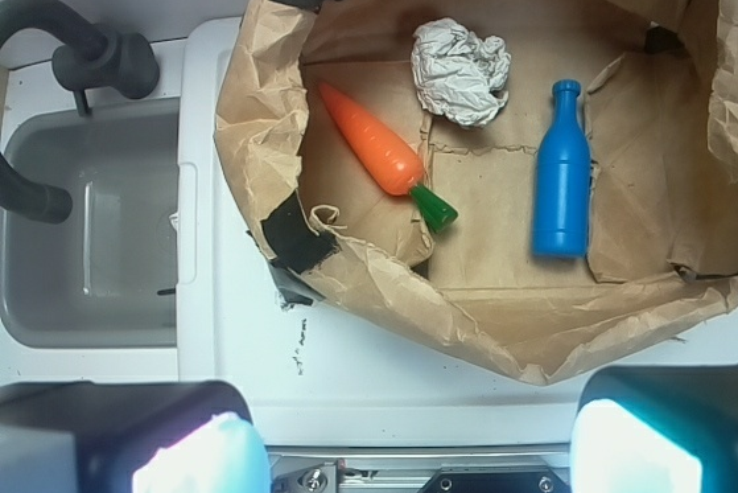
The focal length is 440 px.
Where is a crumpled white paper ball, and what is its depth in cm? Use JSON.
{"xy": [458, 68], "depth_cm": 24.7}
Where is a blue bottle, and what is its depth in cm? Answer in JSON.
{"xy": [563, 176], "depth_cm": 25.5}
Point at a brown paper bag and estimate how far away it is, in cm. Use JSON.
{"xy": [264, 103], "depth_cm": 18.8}
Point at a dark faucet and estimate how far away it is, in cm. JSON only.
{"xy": [93, 57], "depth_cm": 27.8}
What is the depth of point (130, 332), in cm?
31.2
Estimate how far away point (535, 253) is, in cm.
26.1
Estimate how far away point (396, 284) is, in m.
0.159
